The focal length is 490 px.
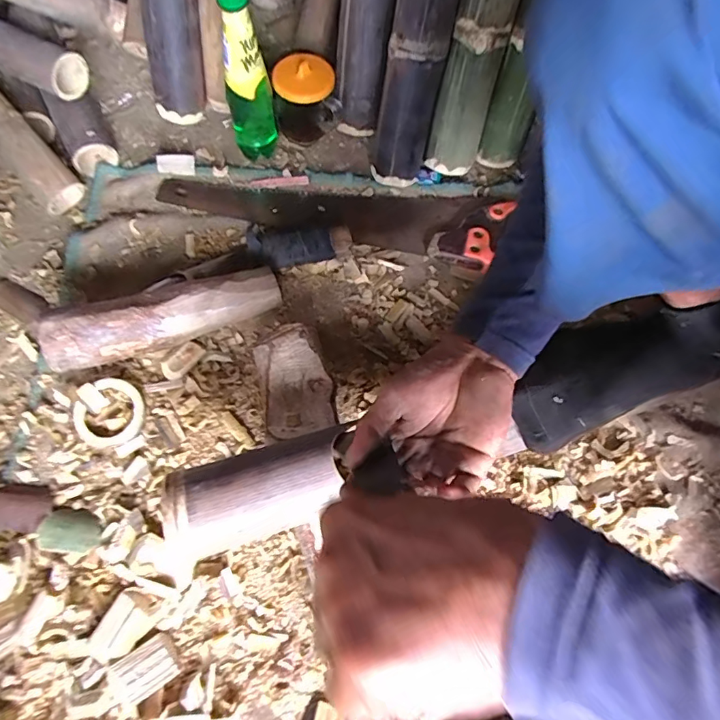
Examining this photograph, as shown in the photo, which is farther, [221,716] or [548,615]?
[221,716]

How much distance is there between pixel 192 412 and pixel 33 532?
187 mm

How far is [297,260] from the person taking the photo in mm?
579

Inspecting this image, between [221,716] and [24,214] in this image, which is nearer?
[221,716]

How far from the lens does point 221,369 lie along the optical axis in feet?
1.784

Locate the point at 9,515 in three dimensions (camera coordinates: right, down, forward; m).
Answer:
(-0.343, 0.152, 0.450)

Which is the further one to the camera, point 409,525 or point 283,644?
point 283,644

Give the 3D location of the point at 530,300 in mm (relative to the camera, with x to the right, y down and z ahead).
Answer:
(126, -45, 373)

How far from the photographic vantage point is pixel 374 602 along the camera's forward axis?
0.641 ft

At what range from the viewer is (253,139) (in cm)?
62.7

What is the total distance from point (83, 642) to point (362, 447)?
1.059ft

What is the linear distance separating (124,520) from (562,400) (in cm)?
43.3

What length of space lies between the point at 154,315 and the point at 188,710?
362mm

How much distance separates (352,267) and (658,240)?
382mm

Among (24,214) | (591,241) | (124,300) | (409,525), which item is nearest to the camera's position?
(409,525)

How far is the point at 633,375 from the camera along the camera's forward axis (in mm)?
440

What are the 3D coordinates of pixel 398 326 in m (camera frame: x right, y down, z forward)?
(0.043, -0.040, 0.584)

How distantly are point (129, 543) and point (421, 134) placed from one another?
0.570 metres

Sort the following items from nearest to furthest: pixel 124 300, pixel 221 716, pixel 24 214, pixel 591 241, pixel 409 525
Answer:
1. pixel 409 525
2. pixel 591 241
3. pixel 221 716
4. pixel 124 300
5. pixel 24 214

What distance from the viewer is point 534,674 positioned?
0.590ft

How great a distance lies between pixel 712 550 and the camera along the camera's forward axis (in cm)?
52.7

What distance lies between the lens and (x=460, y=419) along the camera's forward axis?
14.60 inches

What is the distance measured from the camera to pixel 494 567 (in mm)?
189
